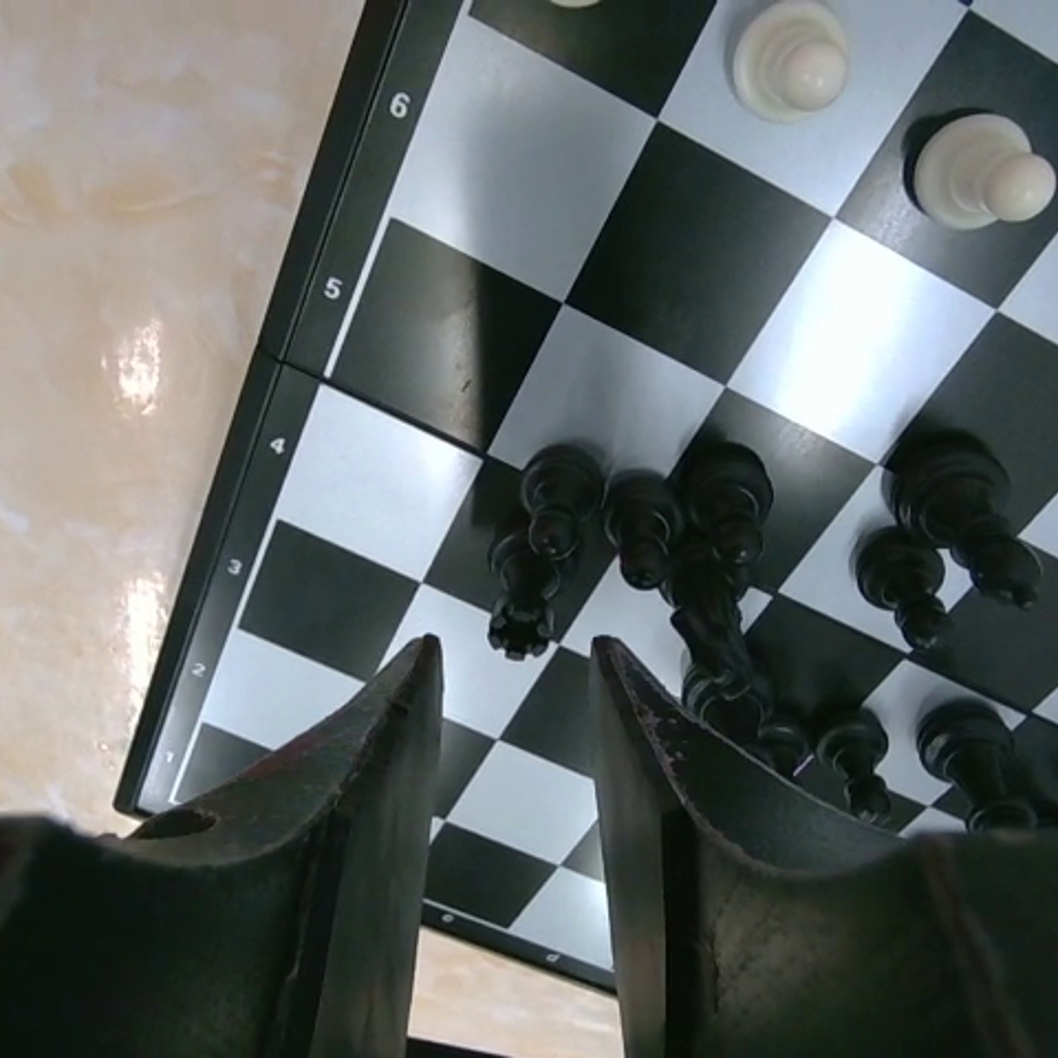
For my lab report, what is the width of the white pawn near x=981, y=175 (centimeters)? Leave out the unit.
1.5
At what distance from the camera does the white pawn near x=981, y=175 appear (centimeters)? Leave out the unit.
12.0
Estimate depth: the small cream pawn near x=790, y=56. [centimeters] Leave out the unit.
11.9
